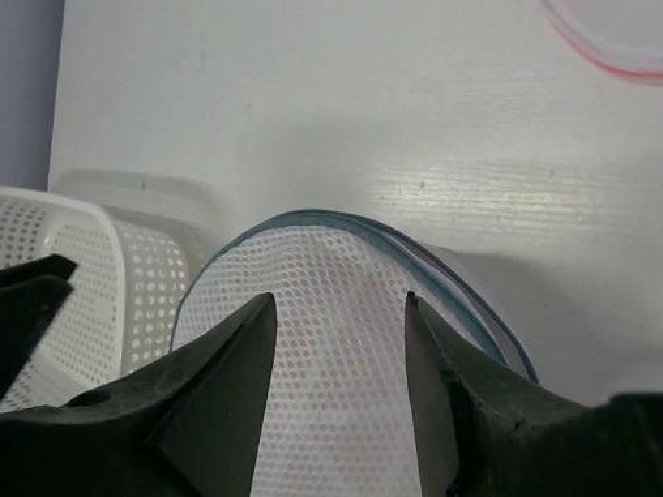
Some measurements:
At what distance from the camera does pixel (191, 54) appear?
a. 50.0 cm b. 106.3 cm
a. 50.0 cm
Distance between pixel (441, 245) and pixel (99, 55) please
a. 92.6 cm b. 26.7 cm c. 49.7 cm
c. 49.7 cm
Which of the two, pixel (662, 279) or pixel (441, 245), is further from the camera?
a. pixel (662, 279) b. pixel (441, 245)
b. pixel (441, 245)
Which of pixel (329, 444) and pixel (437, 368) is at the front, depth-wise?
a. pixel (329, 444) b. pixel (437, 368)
b. pixel (437, 368)
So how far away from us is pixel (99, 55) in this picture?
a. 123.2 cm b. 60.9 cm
b. 60.9 cm
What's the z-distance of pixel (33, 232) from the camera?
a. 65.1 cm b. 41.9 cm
a. 65.1 cm
